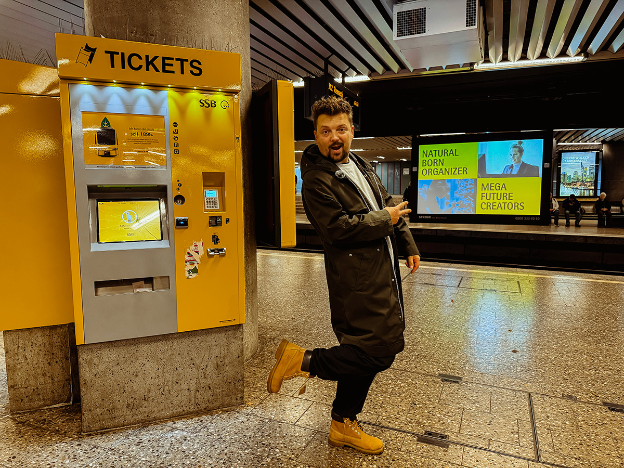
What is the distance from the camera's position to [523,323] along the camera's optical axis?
3.85 m

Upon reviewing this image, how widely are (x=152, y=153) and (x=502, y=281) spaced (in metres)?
5.36

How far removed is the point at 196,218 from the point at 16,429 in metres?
1.59

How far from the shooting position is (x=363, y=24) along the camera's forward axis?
689cm

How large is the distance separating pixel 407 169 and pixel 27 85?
22.4m

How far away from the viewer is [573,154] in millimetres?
17547

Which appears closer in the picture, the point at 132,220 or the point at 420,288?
the point at 132,220

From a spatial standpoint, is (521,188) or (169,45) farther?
(521,188)

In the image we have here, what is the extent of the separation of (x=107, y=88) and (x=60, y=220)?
34.2 inches

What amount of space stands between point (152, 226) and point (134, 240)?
0.12 metres

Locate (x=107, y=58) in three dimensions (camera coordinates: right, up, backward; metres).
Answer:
(-1.08, 0.93, -1.95)

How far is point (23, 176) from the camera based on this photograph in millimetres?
2166

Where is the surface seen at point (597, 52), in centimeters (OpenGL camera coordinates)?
(601, 382, -777)

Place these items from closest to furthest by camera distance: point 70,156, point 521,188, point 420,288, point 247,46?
point 70,156
point 247,46
point 420,288
point 521,188

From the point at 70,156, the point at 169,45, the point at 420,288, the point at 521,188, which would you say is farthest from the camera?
the point at 521,188

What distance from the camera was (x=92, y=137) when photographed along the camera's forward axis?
1.98 meters

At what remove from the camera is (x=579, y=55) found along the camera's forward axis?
7879mm

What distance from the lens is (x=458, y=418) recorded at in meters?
2.22

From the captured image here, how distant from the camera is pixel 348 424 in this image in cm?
193

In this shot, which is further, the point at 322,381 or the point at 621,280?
the point at 621,280

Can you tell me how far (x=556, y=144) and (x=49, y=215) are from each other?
61.1 ft

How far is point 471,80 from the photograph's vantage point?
8.98 m

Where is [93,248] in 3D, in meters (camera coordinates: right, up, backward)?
(-1.20, -0.08, -2.03)
